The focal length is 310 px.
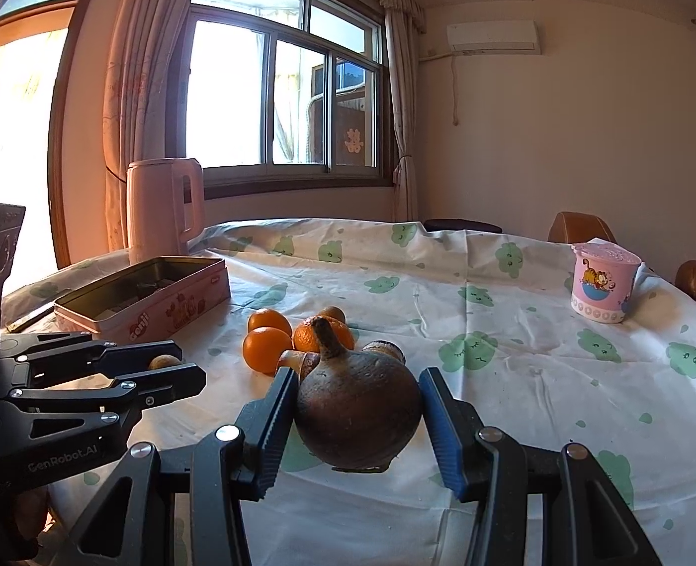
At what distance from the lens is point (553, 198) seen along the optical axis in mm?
1906

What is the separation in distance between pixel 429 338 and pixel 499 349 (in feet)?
0.211

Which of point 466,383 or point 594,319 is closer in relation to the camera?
point 466,383

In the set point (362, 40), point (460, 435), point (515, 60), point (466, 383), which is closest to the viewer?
point (460, 435)

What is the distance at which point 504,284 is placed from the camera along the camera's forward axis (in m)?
0.392

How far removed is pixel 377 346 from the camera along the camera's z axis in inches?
7.76

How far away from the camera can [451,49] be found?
198.5 cm

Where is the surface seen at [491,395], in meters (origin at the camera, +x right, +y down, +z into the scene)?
(0.099, 0.077, 0.185)

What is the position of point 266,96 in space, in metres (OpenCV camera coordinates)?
(-0.459, -1.044, 1.439)

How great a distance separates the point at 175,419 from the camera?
0.161m

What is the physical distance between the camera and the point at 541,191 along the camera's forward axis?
1.959 m

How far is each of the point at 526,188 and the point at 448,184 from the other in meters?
0.688

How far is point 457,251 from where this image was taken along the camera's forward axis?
435 mm

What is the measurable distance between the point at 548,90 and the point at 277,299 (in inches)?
101.87

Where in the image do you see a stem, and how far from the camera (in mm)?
(358, 415), 88 mm

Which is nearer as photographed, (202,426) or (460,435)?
(460,435)

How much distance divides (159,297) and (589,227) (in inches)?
60.13

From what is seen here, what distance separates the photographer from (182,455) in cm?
6.8
